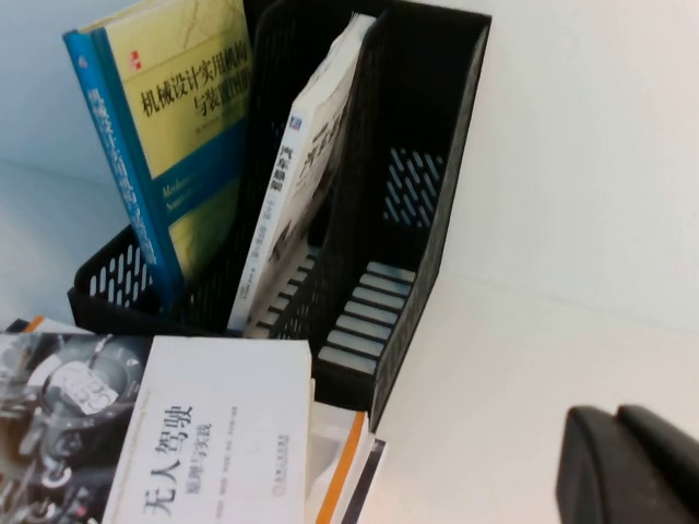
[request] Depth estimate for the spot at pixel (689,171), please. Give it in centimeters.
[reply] Roughly 57.9 centimeters.
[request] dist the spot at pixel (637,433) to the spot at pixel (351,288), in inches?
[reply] Roughly 22.0 inches.
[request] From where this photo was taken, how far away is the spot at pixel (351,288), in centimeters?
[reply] Roughly 66.0 centimeters.
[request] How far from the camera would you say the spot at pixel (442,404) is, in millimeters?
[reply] Roughly 573 millimeters.
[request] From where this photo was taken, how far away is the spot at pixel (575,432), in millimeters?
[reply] Roughly 110 millimeters.
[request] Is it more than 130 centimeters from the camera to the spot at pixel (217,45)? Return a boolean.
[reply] False
